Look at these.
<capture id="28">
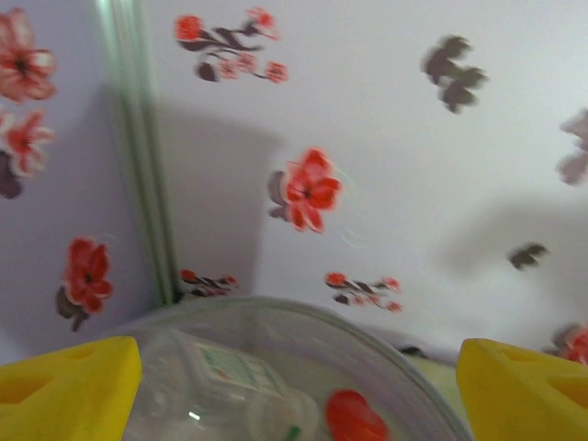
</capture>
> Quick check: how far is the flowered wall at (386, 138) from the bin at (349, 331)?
I get 0.210 m.
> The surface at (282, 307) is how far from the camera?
Looks like 0.263 m.
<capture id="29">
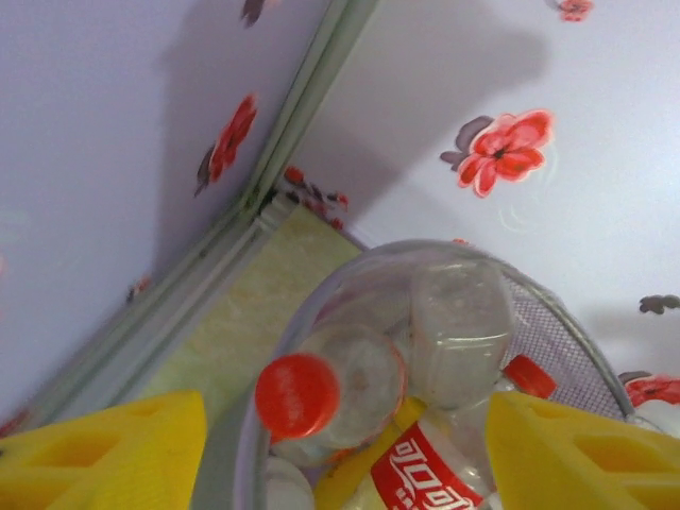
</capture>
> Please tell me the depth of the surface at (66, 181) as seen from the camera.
It's about 0.207 m away.
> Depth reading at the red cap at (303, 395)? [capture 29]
Depth: 0.146 m.
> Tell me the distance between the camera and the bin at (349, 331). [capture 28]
About 0.249 m from the camera.
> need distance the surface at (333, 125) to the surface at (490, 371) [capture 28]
Approximately 0.326 m.
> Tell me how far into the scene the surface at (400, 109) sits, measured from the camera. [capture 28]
0.351 m from the camera.
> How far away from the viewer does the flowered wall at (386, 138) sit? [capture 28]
Roughly 0.371 m.
